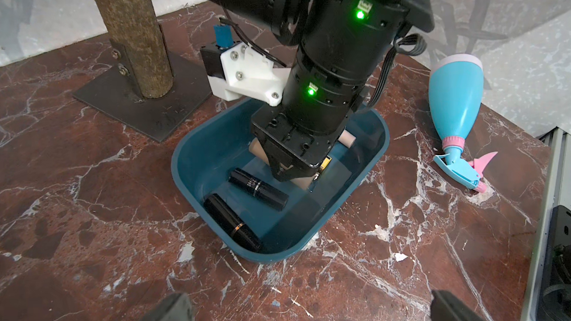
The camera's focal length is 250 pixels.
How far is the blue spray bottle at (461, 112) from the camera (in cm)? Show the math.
Physical size ~ 21.2 cm
Edges: (457, 54), (467, 188)
Size in the image = sqrt((467 - 457)**2 + (188 - 54)**2) = 134 px
Depth = focal length * physical size / size in the image = 250 * 21.2 / 134 = 39.6 cm
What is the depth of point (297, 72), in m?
0.18
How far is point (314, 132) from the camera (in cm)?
20.7
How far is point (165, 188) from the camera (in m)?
0.30
